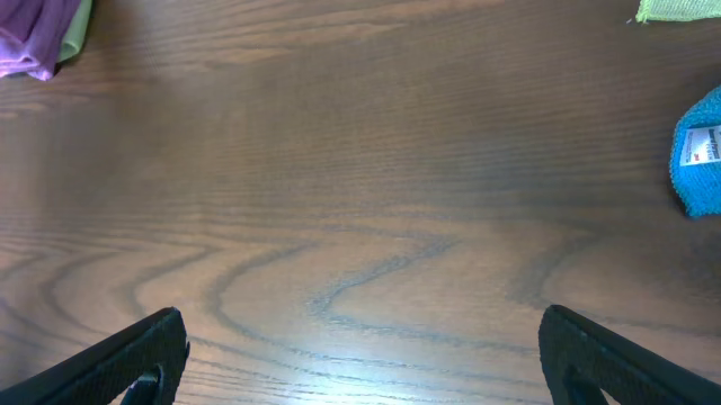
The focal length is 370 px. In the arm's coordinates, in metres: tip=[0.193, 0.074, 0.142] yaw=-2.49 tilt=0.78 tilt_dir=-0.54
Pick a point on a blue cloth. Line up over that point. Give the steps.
Blue cloth: at (694, 179)
Where the gripper would land: (440, 318)
Gap right in the picture: about 0.146 m
Gap up in the picture: about 0.077 m
Picture right, in the arm's axes = (cos(yaw), sin(yaw)) = (cos(-2.49), sin(-2.49)) = (-0.795, -0.606)
Picture up, in the arm's axes = (-sin(yaw), cos(yaw)) = (0.606, -0.795)
Move = gap right * picture right + gap up * picture up = 0.146 * (-0.795, -0.606) + 0.077 * (0.606, -0.795) = (-0.069, -0.150) m
Goal = tip + move = (0.193, 0.074) + (-0.069, -0.150) = (0.124, -0.076) m
Distance to move = sqrt((-0.069)^2 + (-0.150)^2) = 0.165 m
Already lined up (within 0.02 m)? 0.165 >= 0.02, so no
